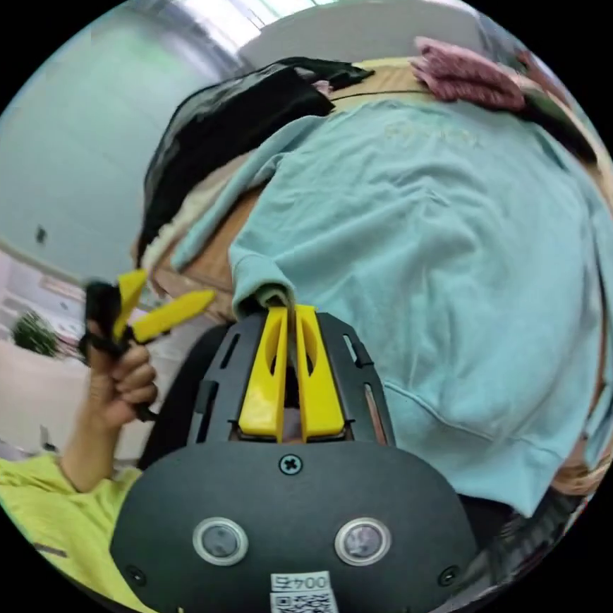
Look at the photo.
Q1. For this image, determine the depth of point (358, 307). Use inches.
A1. 7.7

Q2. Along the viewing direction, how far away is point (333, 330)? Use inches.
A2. 3.9

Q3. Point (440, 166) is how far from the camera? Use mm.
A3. 213

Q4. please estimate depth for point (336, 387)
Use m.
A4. 0.072

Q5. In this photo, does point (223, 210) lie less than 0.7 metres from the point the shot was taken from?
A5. yes

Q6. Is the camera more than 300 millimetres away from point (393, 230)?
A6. no

